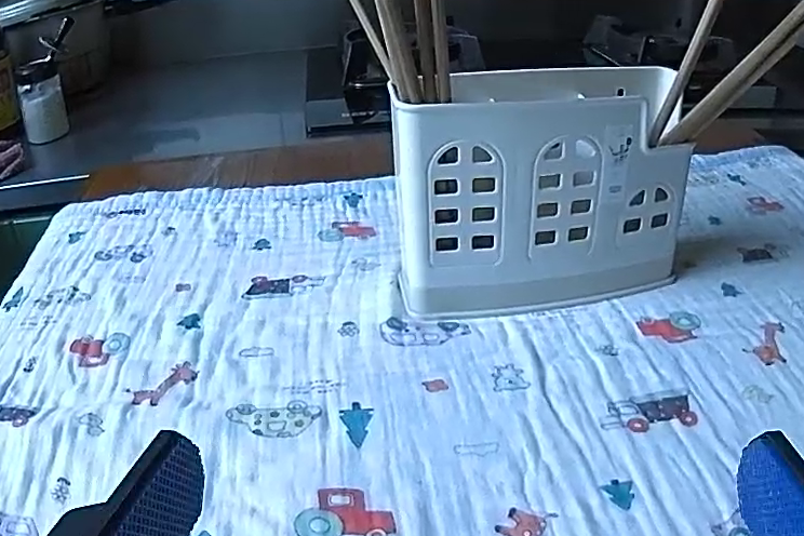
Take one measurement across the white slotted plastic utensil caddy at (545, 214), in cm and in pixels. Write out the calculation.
Real size ~ 15.8 cm
Edges: (539, 69), (550, 306)
Apparent size = sqrt((550 - 539)**2 + (306 - 69)**2) = 237 px
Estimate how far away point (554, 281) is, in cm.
43.7
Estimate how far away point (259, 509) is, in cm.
29.0
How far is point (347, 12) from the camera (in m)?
1.144
